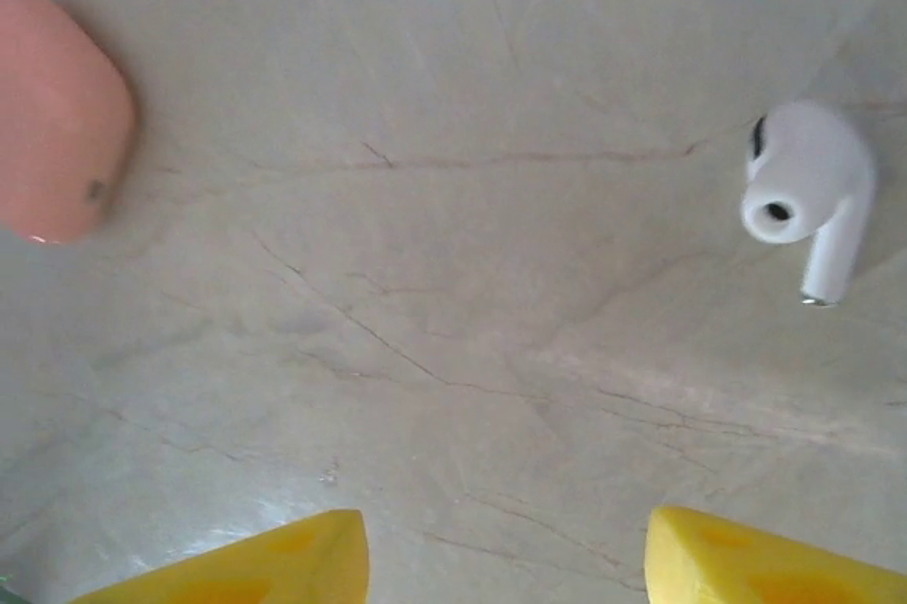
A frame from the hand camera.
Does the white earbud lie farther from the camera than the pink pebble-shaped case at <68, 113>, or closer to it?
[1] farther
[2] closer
[2] closer
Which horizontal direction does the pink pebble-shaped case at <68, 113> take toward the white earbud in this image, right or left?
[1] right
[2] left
[1] right
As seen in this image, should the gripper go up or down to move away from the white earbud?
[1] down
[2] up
[1] down
